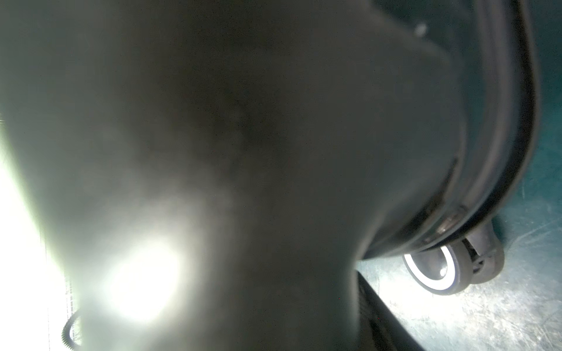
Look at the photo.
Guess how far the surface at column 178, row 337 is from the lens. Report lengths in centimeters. 6.5
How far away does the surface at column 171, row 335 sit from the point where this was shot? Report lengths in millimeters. 66
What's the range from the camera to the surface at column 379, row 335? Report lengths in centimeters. 6.7
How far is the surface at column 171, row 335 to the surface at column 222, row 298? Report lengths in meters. 0.022
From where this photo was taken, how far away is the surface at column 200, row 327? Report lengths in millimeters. 68
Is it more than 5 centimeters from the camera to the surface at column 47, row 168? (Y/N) Y
